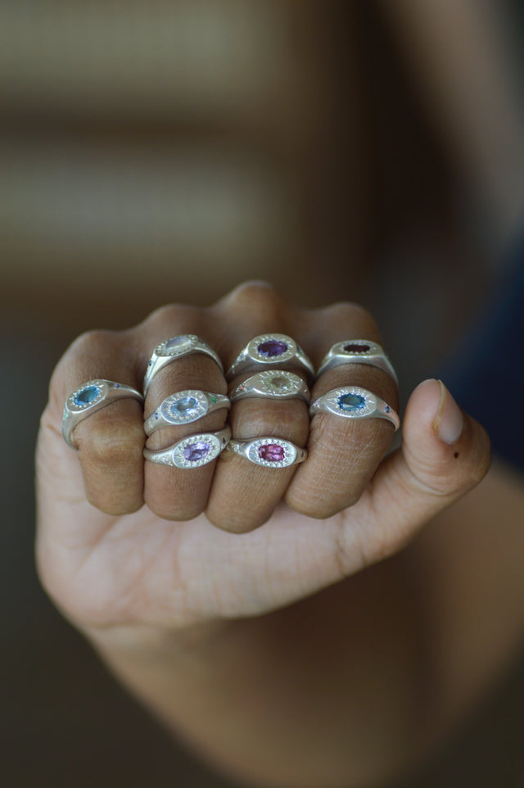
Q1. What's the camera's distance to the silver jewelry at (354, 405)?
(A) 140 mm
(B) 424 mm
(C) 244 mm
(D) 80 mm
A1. (C) 244 mm

